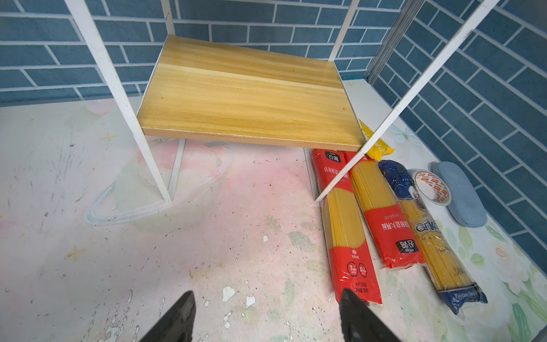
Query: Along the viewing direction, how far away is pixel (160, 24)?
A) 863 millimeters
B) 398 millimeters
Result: B) 398 millimeters
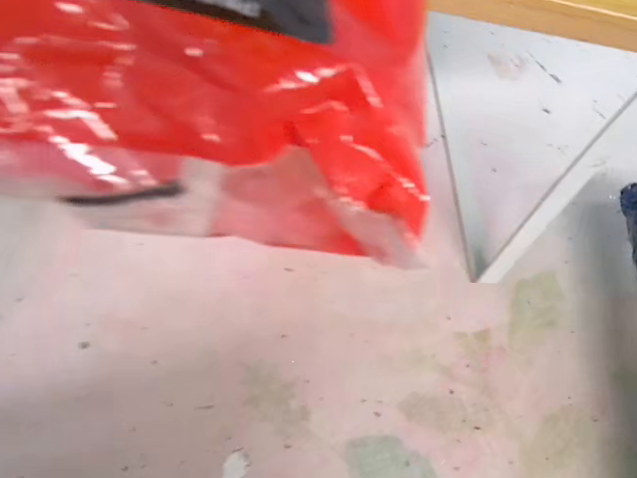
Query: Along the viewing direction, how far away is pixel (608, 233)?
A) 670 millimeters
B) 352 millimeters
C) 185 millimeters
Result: B) 352 millimeters
